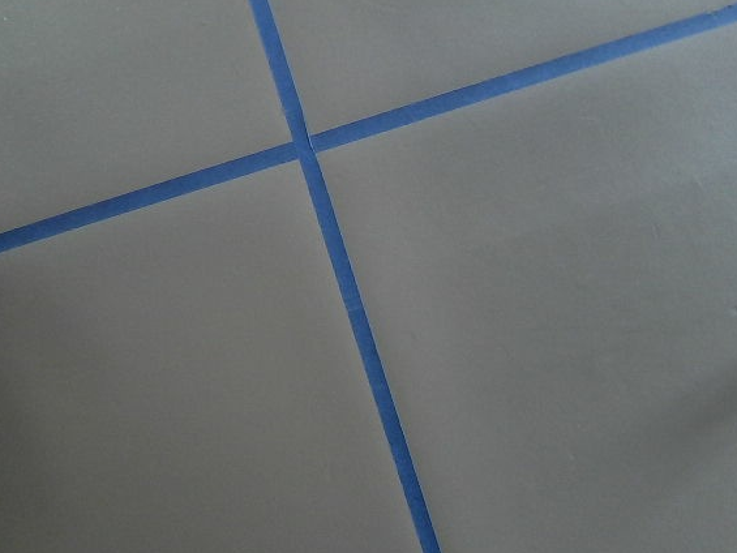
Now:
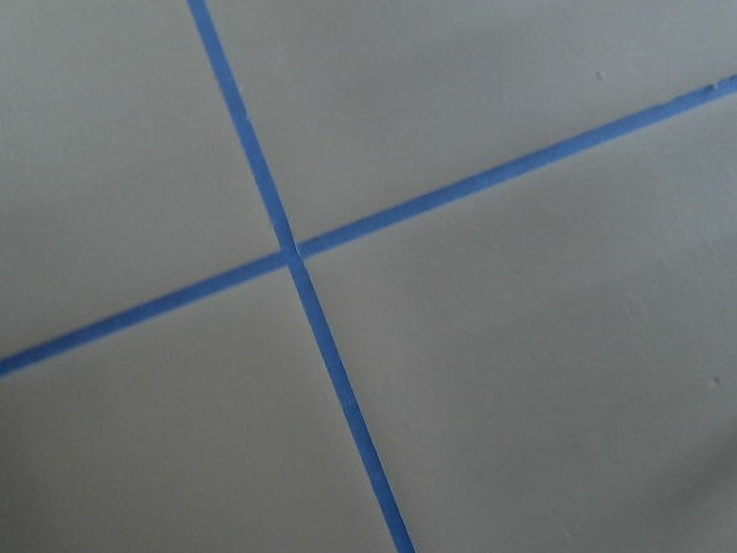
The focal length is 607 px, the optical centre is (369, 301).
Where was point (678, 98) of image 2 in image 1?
[728, 6]
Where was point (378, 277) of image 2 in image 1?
[395, 177]
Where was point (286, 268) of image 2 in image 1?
[297, 160]
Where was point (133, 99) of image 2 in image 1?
out of view
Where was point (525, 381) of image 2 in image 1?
[540, 298]
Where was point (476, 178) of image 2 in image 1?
[507, 77]
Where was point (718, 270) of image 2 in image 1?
out of view
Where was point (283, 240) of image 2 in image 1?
[296, 131]
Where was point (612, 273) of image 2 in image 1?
[641, 190]
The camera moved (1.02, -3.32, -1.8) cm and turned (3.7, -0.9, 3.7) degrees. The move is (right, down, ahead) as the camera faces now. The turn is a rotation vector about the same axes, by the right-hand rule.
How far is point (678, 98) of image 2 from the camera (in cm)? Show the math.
In image 1: (728, 6)
Lens distortion: small
With the camera's turn undone = (728, 6) rotated by (-3.7, 0.9, -3.7) degrees = (712, 29)
Shift in y = 29 - 98 = -69 px
Pixels from centre = 29 - 301 = -272 px
Depth = (focal length * move down - pixels from centre * move ahead) / shift = (607 * (-3.32) - (-272) * (-1.8)) / (-69) = (-2015.24 - 489.6) / (-69) = -2504.84 / (-69) = 36.3 cm
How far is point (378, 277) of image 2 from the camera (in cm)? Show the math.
In image 1: (395, 177)
Lens distortion: small
With the camera's turn undone = (395, 177) rotated by (-3.7, 0.9, -3.7) degrees = (397, 216)
Shift in y = 216 - 277 = -61 px
Pixels from centre = 216 - 301 = -85 px
Depth = (focal length * move down - pixels from centre * move ahead) / shift = (607 * (-3.32) - (-85) * (-1.8)) / (-61) = (-2015.24 - 153) / (-61) = -2168.24 / (-61) = 35.5 cm
